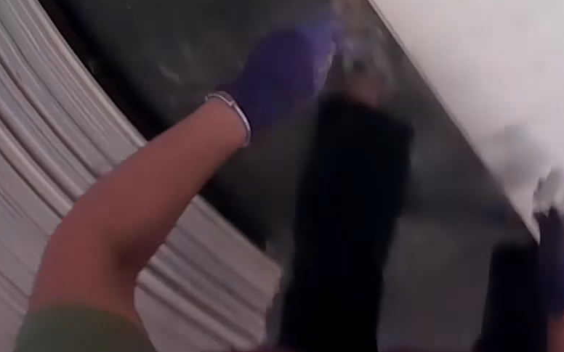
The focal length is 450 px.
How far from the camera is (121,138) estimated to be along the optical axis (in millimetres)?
898

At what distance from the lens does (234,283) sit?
102.9 cm

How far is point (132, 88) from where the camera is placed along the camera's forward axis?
3.443 ft

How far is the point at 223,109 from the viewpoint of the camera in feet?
1.377

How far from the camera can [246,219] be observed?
1.207 m

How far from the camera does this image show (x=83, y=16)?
3.089ft
